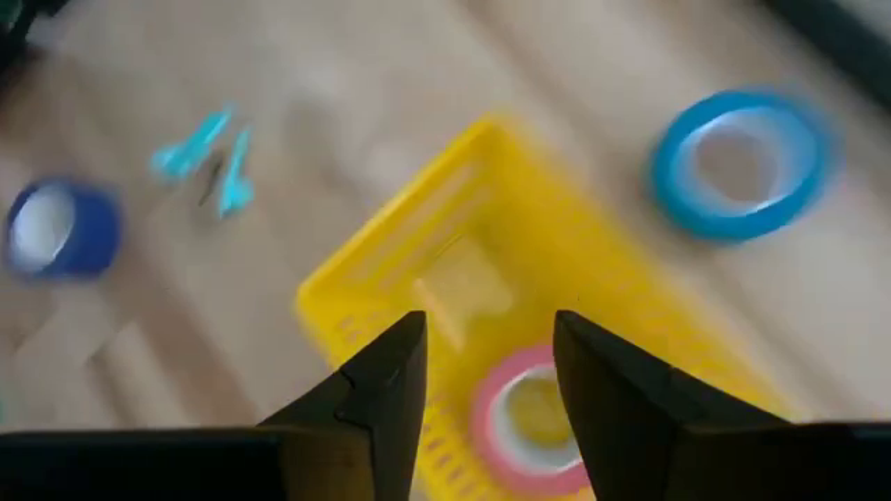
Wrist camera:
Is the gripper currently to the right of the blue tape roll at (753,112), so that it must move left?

nope

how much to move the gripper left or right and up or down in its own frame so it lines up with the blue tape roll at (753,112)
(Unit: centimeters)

11.6 to the right, then 4.4 up

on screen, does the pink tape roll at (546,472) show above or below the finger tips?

below

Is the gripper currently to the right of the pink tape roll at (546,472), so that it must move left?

nope

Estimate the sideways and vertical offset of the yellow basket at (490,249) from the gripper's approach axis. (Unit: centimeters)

0.8 to the right, then 2.3 down

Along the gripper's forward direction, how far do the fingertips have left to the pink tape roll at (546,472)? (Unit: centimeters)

4.7

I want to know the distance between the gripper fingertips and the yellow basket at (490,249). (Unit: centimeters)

11.9

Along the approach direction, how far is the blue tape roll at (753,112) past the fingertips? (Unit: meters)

0.102

